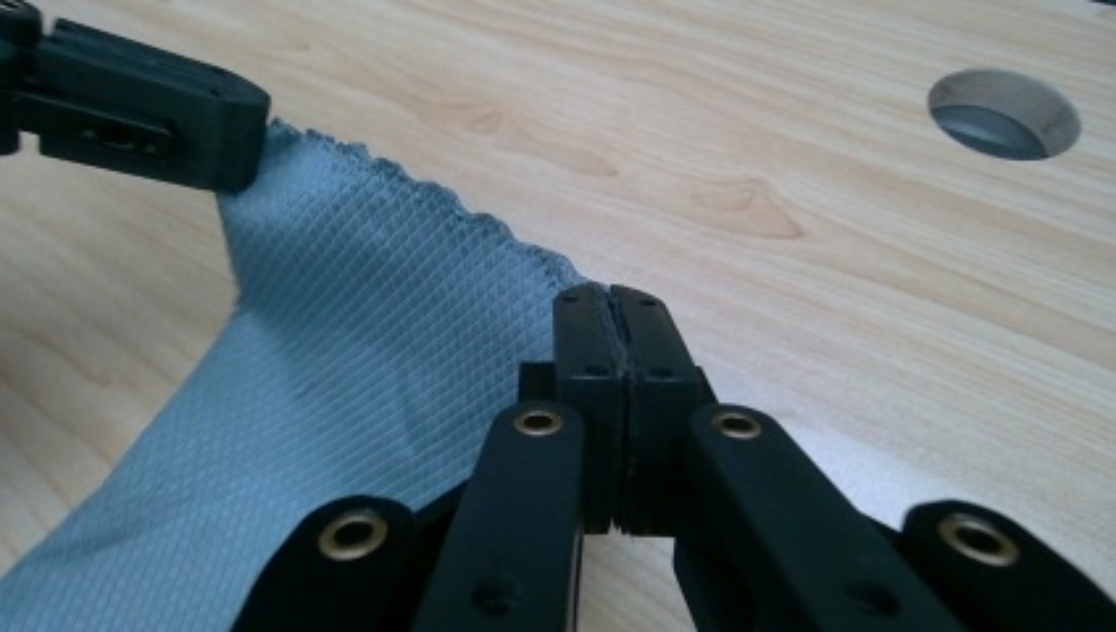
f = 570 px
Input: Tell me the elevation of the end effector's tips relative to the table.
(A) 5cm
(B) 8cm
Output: A
